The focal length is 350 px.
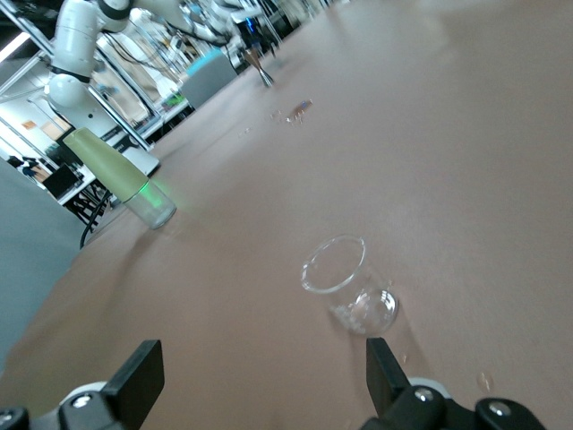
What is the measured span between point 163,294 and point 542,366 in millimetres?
443

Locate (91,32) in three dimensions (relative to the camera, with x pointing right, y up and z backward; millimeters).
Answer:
(-605, 565, -1054)

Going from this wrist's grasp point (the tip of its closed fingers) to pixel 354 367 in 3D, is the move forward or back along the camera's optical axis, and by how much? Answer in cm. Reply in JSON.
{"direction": "forward", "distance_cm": 7.5}

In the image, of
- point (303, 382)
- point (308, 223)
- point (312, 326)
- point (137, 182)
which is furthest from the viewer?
point (137, 182)

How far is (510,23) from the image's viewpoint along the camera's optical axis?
0.461m

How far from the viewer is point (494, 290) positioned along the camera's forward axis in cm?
22.0

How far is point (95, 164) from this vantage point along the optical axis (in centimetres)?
64.7

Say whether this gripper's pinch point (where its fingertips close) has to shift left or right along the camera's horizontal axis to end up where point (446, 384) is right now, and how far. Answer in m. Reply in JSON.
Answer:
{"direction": "right", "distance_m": 0.102}

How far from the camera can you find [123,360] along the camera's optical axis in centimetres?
43.0

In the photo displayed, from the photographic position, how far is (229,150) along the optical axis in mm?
840

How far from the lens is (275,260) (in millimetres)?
391

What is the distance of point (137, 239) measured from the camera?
76.2 cm

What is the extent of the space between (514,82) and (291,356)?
0.357 m

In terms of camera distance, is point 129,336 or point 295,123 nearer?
point 129,336

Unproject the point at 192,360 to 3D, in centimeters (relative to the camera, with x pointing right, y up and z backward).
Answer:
(-9.8, -14.6, -34.9)

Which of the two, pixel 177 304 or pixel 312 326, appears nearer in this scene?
pixel 312 326

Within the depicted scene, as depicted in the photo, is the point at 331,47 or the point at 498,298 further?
the point at 331,47

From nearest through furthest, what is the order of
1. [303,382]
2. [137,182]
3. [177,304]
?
[303,382] < [177,304] < [137,182]

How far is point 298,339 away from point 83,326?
473 mm

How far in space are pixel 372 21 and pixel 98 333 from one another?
0.983m

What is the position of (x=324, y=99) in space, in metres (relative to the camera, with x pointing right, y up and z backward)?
(0.072, 0.235, -0.697)

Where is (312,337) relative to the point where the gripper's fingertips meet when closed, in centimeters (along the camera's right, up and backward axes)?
(3.1, -3.8, -11.6)

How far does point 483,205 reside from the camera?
0.273 m

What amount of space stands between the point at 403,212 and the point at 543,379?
17.3 cm

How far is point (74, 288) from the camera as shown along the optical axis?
0.778 meters

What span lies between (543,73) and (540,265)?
24.2cm

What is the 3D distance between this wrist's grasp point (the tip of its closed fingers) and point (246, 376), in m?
0.151
